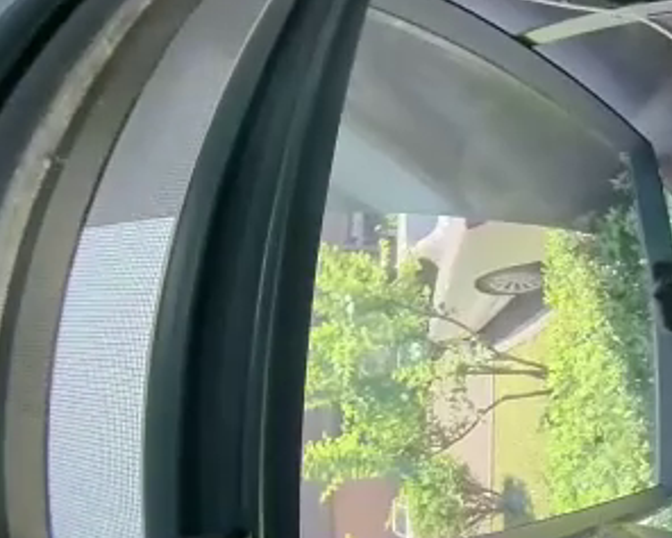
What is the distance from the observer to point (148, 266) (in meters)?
0.268

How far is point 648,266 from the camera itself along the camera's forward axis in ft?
1.431

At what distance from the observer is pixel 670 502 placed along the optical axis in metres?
0.254

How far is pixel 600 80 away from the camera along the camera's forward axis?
0.472 metres

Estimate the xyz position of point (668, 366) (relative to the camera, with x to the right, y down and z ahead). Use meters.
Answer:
(0.518, 0.124, 0.365)

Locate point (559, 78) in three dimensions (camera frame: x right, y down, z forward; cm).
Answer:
(31.4, -31.6, 45.1)

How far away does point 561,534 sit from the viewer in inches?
8.60

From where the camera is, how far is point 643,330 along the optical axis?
40.9cm

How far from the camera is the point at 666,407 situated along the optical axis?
34.6 cm

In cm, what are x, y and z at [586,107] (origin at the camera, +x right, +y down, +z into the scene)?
(38.8, -29.8, 47.7)

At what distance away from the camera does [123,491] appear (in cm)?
20.4

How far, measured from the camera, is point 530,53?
436 mm
